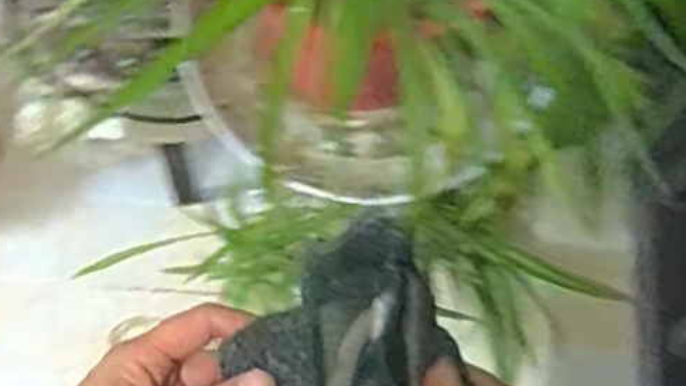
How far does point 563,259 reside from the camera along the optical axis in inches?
32.58

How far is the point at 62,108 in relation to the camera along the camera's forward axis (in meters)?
1.127

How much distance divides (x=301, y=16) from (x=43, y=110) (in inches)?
25.78

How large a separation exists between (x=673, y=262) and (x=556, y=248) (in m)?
0.133

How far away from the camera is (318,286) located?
1.224 feet

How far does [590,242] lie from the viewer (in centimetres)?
81.6

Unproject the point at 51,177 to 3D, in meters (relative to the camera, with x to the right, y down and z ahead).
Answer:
(-0.495, -0.026, 1.518)

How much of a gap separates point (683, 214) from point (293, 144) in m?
0.314

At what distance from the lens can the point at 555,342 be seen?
85.2cm

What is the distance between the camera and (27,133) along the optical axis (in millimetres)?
1121

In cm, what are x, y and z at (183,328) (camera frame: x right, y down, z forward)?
(-7.3, 6.2, 40.5)

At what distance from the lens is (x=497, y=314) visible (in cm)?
88.8

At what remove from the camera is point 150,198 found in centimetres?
147.7

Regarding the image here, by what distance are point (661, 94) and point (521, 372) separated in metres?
0.287

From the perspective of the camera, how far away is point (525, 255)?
856mm

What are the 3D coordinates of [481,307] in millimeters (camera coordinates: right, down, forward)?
(139, 115, 900)
